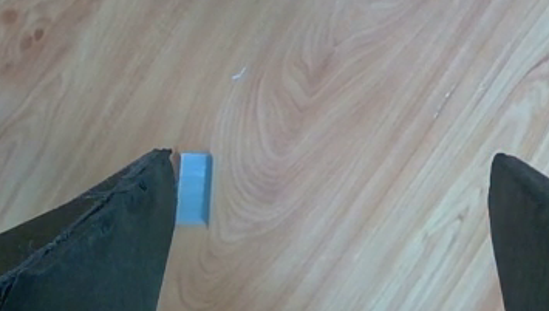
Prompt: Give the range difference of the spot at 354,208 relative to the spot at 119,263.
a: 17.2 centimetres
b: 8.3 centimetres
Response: a

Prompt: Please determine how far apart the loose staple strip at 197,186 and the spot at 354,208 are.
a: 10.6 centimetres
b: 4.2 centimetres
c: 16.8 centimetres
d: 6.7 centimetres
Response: d

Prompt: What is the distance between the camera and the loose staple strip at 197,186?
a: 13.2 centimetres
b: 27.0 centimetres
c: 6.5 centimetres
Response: b

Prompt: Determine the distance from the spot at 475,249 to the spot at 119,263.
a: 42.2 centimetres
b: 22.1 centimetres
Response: b

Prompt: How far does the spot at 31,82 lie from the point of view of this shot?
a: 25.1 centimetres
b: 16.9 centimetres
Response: a

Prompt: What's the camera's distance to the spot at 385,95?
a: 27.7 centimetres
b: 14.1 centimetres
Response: a

